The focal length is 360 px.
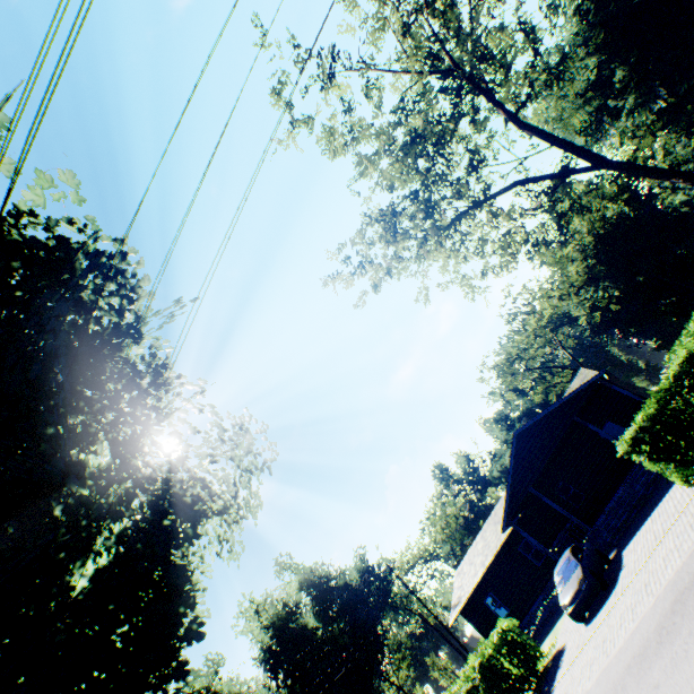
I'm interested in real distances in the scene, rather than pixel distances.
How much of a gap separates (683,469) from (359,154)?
17659 millimetres

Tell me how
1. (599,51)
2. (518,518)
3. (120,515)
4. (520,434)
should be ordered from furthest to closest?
(599,51) → (518,518) → (520,434) → (120,515)

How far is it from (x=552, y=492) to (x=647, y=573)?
15937 mm

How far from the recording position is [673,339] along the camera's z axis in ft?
229

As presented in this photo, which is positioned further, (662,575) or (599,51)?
(599,51)

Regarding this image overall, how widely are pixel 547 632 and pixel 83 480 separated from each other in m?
26.0

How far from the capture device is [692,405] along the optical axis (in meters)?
12.4

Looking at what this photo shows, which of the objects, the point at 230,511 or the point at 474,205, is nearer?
the point at 230,511

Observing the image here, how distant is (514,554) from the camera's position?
2607cm

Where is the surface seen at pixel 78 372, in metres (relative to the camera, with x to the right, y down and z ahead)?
(-6.89, 0.65, 9.26)

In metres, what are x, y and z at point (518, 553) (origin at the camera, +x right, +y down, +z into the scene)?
(12.28, 14.80, 25.95)

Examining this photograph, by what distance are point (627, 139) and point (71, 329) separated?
6584 centimetres

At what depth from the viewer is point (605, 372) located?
20045 millimetres

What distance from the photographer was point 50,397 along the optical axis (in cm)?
878

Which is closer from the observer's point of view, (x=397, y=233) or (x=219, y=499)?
(x=219, y=499)

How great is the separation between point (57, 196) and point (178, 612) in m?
11.8

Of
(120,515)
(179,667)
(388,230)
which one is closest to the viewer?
(120,515)

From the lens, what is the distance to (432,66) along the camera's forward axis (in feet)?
59.4

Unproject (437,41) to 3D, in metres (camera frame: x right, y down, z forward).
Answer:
(4.10, -13.79, 16.37)

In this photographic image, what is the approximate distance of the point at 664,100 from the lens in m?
51.5

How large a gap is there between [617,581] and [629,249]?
4683 cm

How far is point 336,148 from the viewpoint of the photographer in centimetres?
1939

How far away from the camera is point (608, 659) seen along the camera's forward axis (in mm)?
9427
